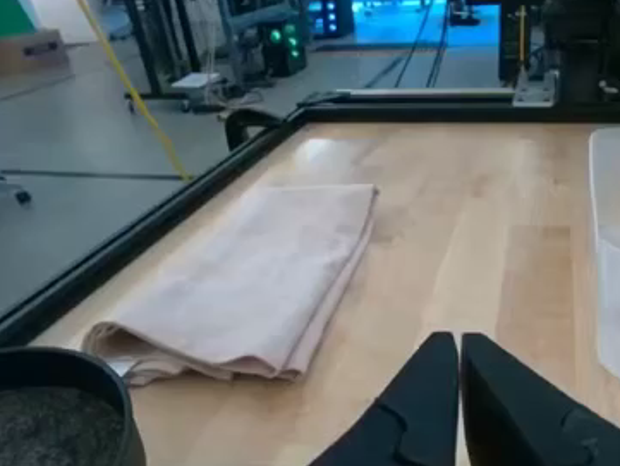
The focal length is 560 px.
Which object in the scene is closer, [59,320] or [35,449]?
[35,449]

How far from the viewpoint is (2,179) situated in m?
3.29

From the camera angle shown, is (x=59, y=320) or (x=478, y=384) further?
(x=59, y=320)

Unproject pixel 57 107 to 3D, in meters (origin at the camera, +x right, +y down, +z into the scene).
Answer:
(-1.977, -0.992, 4.915)

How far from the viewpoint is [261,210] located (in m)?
0.51

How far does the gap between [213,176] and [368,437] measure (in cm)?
56.4

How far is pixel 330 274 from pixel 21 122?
474.2 centimetres

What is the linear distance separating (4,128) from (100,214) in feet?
7.25

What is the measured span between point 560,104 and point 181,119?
148.12 inches

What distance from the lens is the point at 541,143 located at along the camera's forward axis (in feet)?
1.97

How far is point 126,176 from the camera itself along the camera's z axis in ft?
10.59

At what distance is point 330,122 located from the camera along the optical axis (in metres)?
0.78

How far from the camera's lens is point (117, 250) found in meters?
0.49

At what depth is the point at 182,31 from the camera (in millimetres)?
4476

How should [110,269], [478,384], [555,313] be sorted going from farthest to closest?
[110,269]
[555,313]
[478,384]

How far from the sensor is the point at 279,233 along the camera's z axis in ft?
1.52

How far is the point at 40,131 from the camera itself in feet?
14.11

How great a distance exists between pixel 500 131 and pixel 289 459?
510 mm

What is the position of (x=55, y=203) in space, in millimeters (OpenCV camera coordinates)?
(-1221, -136, 2988)

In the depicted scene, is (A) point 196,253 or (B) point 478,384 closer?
(B) point 478,384

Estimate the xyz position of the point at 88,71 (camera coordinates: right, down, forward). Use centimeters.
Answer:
(-209.4, -155.1, 591.5)

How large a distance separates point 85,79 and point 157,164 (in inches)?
112.76

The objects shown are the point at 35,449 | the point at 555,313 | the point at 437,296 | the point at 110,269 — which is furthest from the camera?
the point at 110,269
